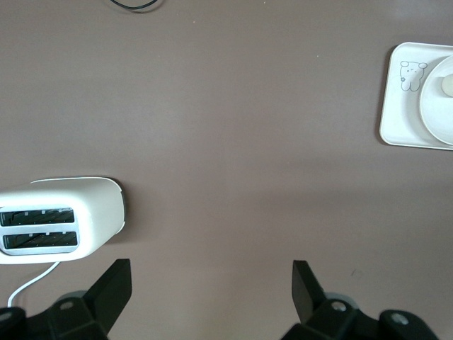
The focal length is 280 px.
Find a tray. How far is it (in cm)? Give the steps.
Position in the image: (400, 114)
Opposite edges: (415, 145), (425, 44)
Size in pixels = sqrt((425 - 415)^2 + (145 - 44)^2) = 101 px
Actual size: about 22.2 cm
Distance from the camera = focal length * actual size / size in pixels = 280 * 22.2 / 101 = 61.5 cm
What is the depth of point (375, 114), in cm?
61.6
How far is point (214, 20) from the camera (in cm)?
58.4
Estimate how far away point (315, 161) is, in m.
0.626
